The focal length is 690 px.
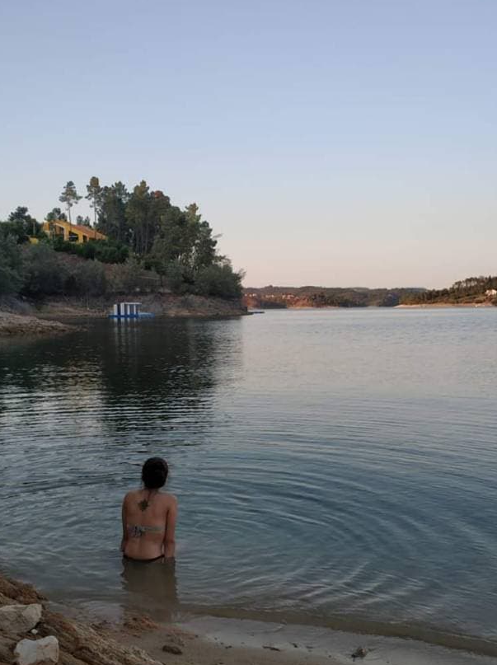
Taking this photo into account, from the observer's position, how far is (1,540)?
1078cm

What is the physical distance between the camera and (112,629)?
756 centimetres

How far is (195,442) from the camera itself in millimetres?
18269

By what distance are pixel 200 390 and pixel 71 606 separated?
68.8ft

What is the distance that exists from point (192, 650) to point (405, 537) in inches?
197

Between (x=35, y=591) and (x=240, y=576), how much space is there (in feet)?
9.28

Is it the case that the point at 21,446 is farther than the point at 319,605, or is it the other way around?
the point at 21,446

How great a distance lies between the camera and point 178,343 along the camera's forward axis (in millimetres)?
61626

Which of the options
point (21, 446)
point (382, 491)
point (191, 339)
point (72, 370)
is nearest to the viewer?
point (382, 491)

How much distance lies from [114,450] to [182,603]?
910 cm

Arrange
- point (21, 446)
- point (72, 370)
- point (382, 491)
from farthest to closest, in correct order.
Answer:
point (72, 370) > point (21, 446) > point (382, 491)

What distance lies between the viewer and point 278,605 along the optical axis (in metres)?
8.59

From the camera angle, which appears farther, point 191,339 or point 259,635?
point 191,339

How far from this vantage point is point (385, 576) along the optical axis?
9513 mm

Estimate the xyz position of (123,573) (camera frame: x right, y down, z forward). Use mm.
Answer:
(-1789, 3443, 9601)

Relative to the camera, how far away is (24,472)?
15031 mm

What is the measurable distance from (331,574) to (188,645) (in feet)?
9.59

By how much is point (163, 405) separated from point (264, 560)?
15.6 meters

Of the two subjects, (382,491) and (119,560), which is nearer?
(119,560)

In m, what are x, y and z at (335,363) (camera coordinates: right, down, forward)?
(5.25, 1.94, 42.22)

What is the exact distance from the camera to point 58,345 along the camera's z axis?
55.6 metres

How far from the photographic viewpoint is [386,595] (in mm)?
8861

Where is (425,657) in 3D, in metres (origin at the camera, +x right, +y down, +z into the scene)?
(1.89, 3.47, 7.24)
